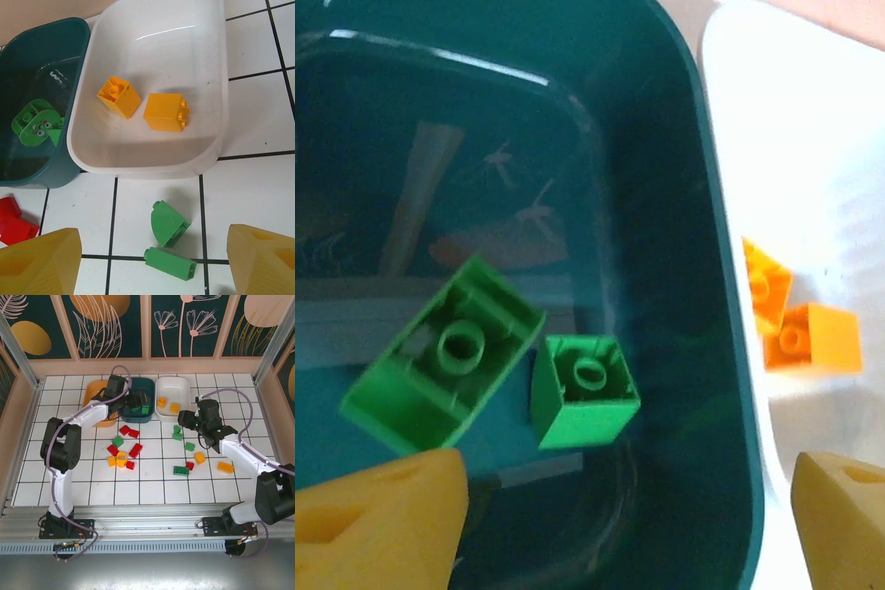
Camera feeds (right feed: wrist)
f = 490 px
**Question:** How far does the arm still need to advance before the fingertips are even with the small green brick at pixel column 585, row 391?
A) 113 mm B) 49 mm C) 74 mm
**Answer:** C) 74 mm

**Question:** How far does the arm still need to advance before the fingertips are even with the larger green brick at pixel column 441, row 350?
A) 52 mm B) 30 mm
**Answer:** A) 52 mm

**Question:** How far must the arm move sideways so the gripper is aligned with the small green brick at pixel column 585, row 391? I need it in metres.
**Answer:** left: 0.015 m

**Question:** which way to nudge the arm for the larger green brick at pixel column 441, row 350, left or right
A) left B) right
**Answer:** A) left

